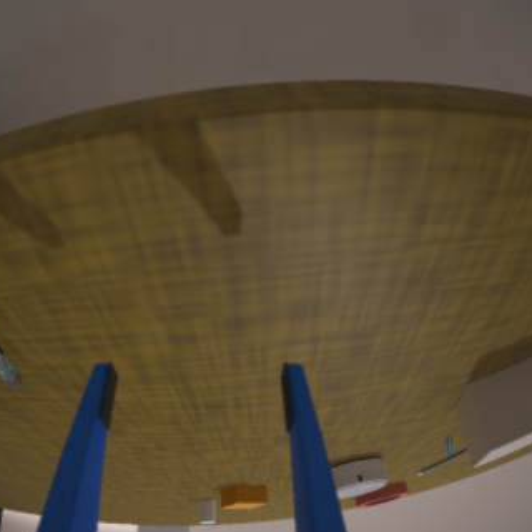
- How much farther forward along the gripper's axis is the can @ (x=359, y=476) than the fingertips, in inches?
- 1.3in
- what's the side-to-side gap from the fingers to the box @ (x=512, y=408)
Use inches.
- 9.9in to the right
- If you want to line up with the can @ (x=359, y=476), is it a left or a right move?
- right
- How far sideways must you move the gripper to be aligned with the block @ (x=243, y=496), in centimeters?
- 3.8cm to the right
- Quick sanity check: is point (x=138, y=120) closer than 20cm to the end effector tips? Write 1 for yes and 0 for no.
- 1
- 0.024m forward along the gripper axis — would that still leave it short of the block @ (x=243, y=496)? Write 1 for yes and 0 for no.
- 1
